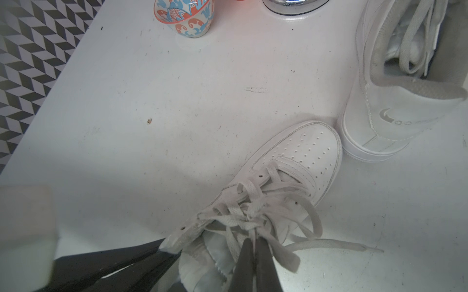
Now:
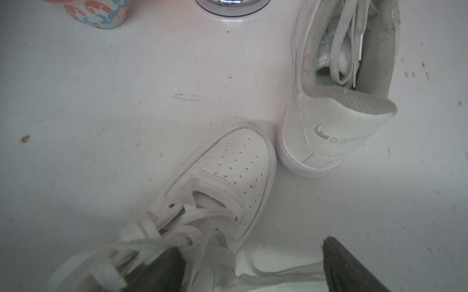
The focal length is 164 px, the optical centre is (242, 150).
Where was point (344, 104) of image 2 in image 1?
[410, 91]
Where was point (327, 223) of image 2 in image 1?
[384, 204]
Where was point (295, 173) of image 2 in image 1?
[354, 157]
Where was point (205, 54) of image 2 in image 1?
[272, 51]
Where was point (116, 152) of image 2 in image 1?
[204, 132]
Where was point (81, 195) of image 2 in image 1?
[182, 160]
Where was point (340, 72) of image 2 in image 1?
[410, 62]
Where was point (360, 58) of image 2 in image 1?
[434, 47]
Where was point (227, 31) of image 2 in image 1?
[292, 29]
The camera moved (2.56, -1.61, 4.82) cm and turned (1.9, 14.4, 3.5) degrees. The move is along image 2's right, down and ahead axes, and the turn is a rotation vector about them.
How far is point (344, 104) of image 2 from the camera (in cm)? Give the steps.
In image 1: (410, 91)
Lens distortion: small
Without the rotation = (410, 91) rotated by (-1.9, -14.4, -3.5) degrees = (338, 100)
Disparity in x = 338 - 344 = -6 px, too small to triangulate
Depth ≈ 9.0 cm
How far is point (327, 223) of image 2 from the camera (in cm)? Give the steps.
In image 1: (384, 204)
Lens distortion: small, but non-square pixels can throw off triangulation
Depth ≈ 18.0 cm
